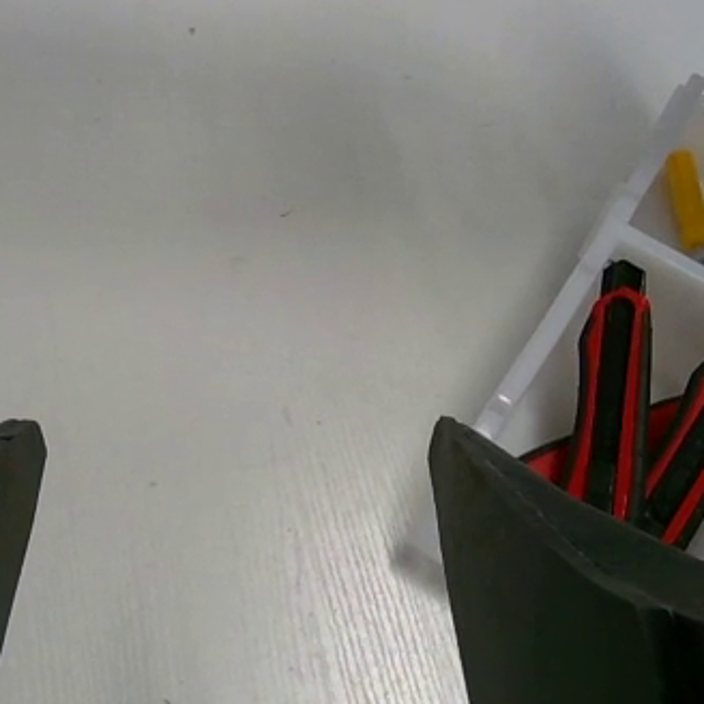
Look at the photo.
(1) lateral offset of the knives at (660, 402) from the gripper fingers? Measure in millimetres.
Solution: Right: 203 millimetres
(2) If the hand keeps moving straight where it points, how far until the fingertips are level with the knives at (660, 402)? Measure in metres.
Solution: 0.168 metres
